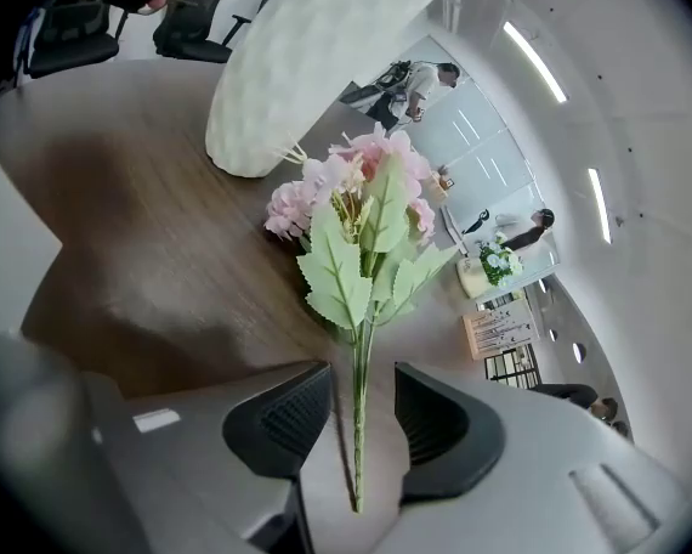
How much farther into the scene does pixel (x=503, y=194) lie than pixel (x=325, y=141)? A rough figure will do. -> Close to 226 centimetres.
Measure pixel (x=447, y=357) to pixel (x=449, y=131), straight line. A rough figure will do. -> Around 375 centimetres, point to point.
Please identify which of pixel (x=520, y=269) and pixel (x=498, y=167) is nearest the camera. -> Closer: pixel (x=520, y=269)
